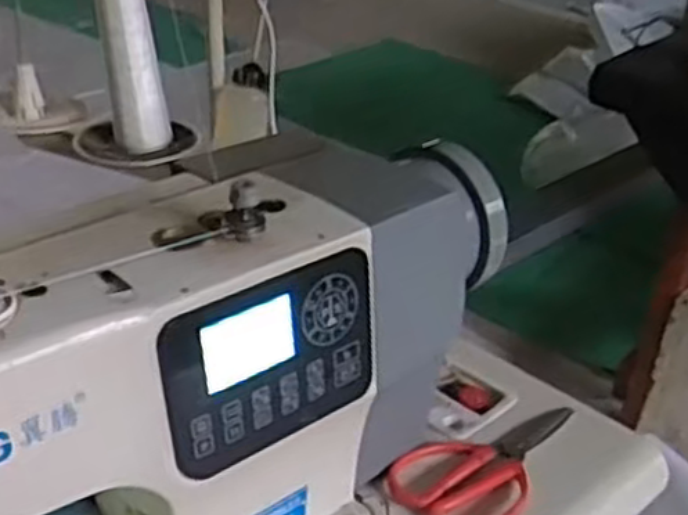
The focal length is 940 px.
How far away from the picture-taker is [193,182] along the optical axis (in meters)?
0.624

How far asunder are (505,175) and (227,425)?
8.219ft

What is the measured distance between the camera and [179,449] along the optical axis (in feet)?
1.665

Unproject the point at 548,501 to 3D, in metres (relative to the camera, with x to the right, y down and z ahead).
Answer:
(0.152, 0.181, 0.674)

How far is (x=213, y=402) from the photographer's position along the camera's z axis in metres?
0.516

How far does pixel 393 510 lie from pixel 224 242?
25.3 centimetres

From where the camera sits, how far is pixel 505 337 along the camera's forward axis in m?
2.257

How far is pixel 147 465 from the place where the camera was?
19.91 inches

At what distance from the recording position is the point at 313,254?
0.543m

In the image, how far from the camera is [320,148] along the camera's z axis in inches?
27.24

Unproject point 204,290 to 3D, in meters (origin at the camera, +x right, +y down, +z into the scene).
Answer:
(-0.073, 0.018, 0.497)

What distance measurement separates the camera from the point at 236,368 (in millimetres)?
521

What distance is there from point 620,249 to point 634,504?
3.919 ft

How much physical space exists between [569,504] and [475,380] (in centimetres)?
16.3

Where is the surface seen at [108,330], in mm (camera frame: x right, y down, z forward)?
(-114, 36, 461)

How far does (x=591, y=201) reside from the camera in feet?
6.289
